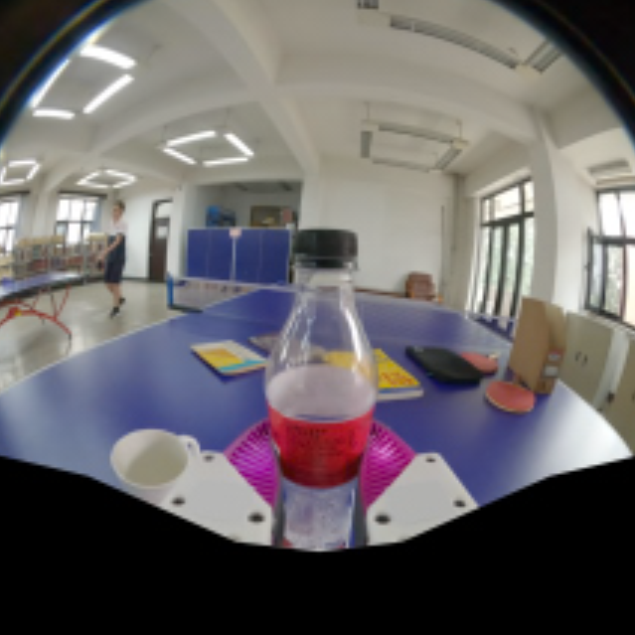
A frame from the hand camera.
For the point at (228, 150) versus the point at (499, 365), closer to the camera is the point at (499, 365).
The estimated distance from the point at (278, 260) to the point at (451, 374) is 6.0 meters.
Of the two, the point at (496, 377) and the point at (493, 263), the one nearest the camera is the point at (496, 377).
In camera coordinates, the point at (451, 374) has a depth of 0.6 meters.
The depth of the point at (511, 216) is 3.5 meters.
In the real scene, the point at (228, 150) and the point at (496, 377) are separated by 7.1 meters, point to point.
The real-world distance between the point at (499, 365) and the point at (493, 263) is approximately 4.8 meters.
